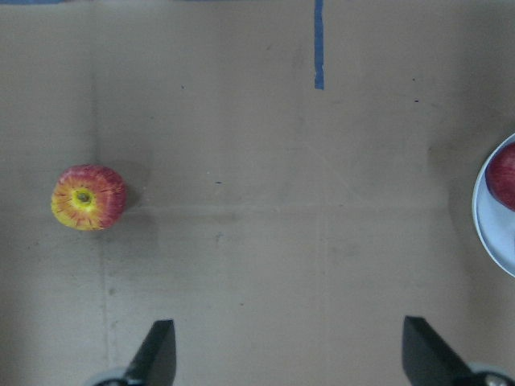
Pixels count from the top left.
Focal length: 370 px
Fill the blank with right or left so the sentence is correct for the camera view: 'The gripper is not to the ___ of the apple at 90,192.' left
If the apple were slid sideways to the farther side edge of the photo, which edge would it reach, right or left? right
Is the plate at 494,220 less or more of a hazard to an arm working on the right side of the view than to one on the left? more
